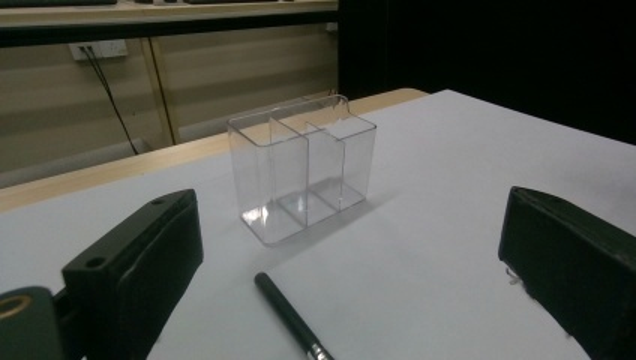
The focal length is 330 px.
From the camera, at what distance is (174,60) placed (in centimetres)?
134.7

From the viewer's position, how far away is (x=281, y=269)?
10.58 inches

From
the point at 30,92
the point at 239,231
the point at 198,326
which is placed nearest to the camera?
the point at 198,326

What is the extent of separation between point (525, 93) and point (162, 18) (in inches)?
45.45

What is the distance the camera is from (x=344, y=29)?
52.80 inches

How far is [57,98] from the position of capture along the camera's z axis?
1135 mm

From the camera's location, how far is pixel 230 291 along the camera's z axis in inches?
9.78

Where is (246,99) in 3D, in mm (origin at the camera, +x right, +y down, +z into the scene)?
(-362, -405, 1639)

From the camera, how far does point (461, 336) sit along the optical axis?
22.3 cm

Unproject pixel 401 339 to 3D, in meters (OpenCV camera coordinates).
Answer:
(0.056, 0.109, 0.221)

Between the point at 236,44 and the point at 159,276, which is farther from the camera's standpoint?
the point at 236,44

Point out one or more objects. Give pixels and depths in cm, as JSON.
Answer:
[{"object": "brush", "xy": [290, 315], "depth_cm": 22.2}, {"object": "organiser", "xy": [303, 174], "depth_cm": 27.3}]

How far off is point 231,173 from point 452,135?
0.330 meters

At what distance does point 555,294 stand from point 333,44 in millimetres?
1920

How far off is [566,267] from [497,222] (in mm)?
288

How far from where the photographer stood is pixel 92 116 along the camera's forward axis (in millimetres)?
1224

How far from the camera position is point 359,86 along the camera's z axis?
60.24 inches

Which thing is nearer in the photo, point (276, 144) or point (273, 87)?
point (276, 144)
